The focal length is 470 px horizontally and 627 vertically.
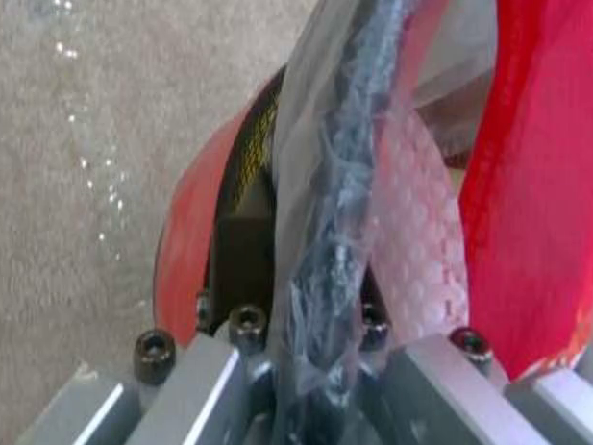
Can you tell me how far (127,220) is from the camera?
0.436m

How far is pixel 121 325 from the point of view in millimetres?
405

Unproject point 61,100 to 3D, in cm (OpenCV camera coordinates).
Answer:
(-23.0, -9.0, 43.1)

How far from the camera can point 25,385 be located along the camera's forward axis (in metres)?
0.349

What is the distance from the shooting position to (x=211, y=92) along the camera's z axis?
53.7 centimetres

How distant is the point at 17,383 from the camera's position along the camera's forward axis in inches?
13.63

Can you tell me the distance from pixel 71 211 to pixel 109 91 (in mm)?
111

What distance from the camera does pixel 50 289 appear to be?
0.379 metres

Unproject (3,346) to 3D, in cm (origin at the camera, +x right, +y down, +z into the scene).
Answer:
(-23.2, 7.4, 34.7)

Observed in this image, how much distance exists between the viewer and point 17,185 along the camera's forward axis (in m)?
0.387

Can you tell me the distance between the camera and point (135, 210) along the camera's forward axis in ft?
1.453

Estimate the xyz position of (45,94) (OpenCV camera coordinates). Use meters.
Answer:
(-0.242, -0.093, 0.425)

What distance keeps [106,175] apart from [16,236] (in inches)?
3.67

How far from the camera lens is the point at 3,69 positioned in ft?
1.338

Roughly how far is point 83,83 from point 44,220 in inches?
4.73
